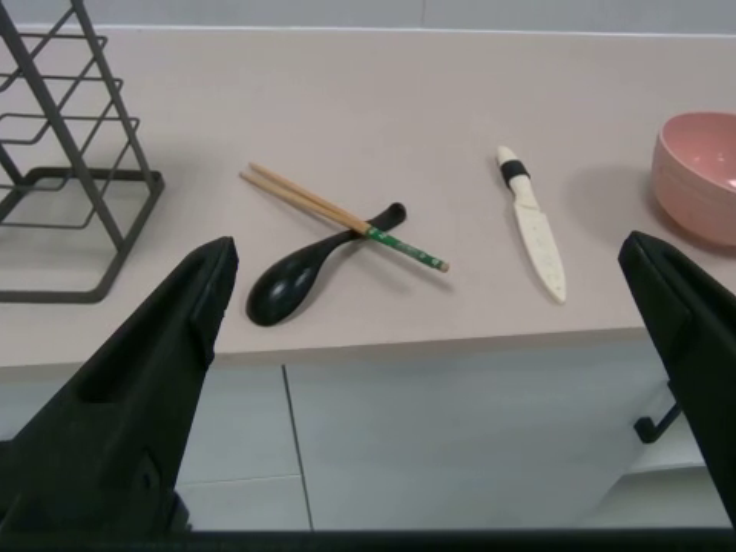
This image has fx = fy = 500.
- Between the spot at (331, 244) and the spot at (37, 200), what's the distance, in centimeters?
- Around 26.9 cm, point to point.
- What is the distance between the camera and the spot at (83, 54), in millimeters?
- Looks like 679 mm.
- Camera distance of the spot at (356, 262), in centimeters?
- About 39.6 cm from the camera.
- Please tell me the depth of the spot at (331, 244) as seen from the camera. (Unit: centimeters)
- Depth: 37.5 cm.
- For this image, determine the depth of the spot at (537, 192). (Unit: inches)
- Estimated at 18.7 in.
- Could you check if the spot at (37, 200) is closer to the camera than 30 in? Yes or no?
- Yes
